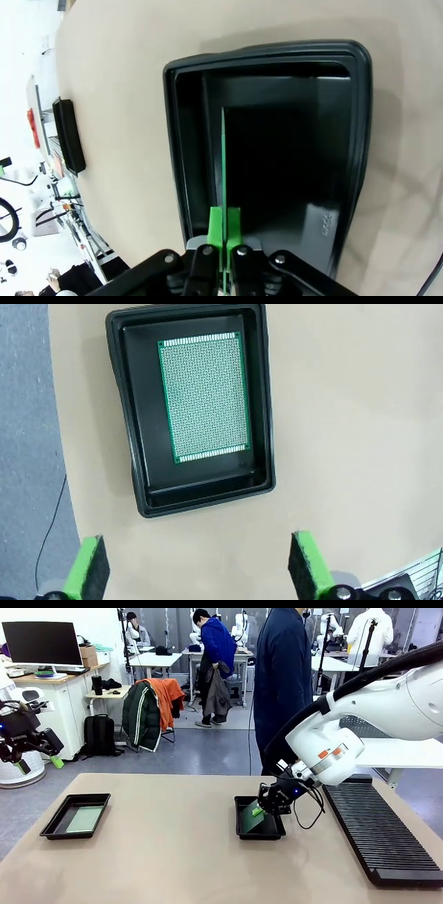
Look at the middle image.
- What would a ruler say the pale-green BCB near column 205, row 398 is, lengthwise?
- 119 millimeters
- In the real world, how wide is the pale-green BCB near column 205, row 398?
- 80 millimeters
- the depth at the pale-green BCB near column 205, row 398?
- 330 millimeters
